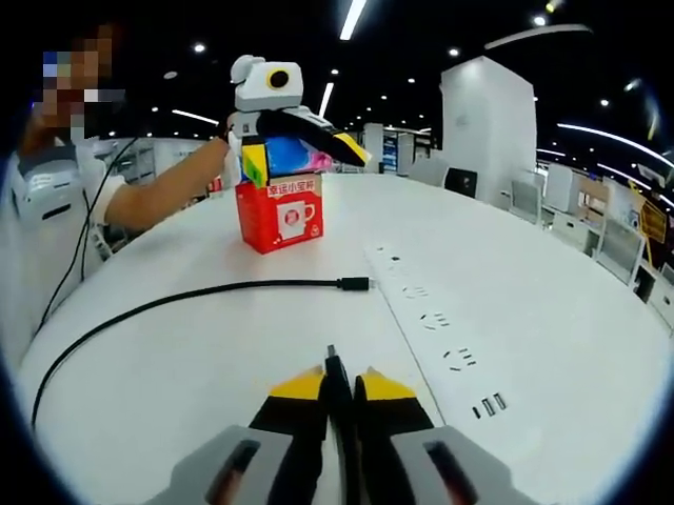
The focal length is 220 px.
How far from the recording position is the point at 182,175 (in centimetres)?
28.6

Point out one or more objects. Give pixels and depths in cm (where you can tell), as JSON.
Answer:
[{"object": "black data cable", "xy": [159, 302]}, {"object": "white table", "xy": [211, 368], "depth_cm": 12.4}, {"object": "white power strip", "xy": [442, 337], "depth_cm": 15.2}, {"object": "red box", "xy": [280, 216], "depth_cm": 28.8}]

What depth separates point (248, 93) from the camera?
0.583ft

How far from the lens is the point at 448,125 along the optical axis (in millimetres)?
2527

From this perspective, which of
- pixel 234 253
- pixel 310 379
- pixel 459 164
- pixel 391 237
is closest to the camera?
pixel 310 379

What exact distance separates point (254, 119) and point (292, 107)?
5.9 centimetres

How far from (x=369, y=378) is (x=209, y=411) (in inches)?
3.85

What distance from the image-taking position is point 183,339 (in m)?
0.145

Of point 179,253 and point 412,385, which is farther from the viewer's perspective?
point 179,253

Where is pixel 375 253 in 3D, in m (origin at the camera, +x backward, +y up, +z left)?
(-0.290, 0.016, -0.048)

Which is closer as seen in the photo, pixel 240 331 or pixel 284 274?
pixel 240 331

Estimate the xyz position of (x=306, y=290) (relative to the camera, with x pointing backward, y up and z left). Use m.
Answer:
(-0.214, -0.025, 0.031)

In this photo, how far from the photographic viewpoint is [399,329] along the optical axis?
16.4 centimetres

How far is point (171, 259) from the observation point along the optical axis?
0.285 meters

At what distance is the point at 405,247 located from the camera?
0.306 meters

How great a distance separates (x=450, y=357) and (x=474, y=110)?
313.4 centimetres

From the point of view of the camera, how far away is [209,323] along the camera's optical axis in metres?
0.166

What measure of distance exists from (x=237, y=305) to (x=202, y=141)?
6.718 m
